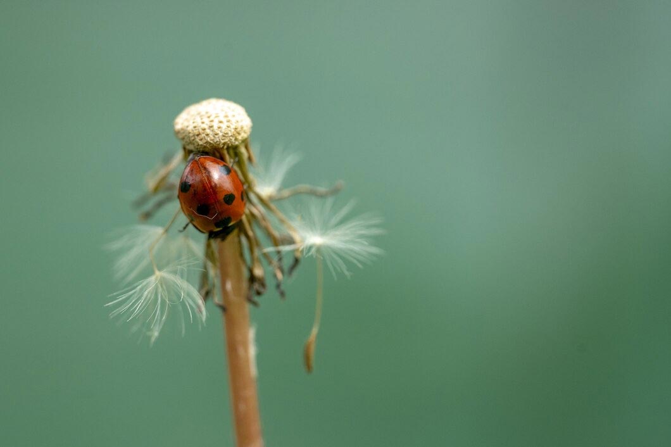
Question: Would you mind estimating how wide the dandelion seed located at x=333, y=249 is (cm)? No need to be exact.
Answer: 1 centimeter

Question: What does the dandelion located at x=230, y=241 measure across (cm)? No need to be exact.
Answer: 2 centimeters

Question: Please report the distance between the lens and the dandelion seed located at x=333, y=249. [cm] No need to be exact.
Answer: 10 centimeters

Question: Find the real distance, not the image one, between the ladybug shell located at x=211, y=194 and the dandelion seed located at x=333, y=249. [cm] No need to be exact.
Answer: 2 centimeters

